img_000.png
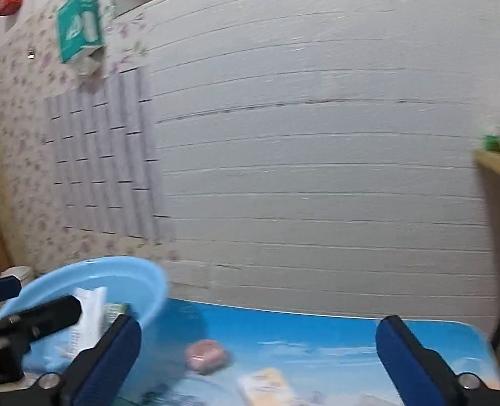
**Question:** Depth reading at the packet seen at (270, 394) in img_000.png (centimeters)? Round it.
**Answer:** Roughly 25 cm

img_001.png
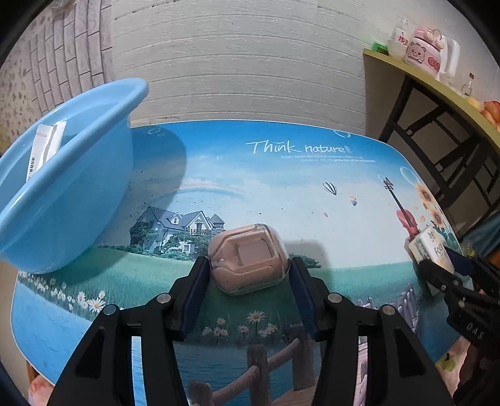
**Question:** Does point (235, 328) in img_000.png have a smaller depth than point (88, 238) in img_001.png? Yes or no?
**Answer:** No

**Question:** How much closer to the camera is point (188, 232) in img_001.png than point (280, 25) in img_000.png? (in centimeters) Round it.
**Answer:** 53 cm

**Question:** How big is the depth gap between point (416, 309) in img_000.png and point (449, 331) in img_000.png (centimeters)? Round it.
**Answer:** Roughly 45 cm

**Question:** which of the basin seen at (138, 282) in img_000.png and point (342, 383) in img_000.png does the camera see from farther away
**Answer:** The basin seen at (138, 282) in img_000.png

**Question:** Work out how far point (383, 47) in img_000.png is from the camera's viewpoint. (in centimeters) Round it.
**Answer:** Roughly 61 cm

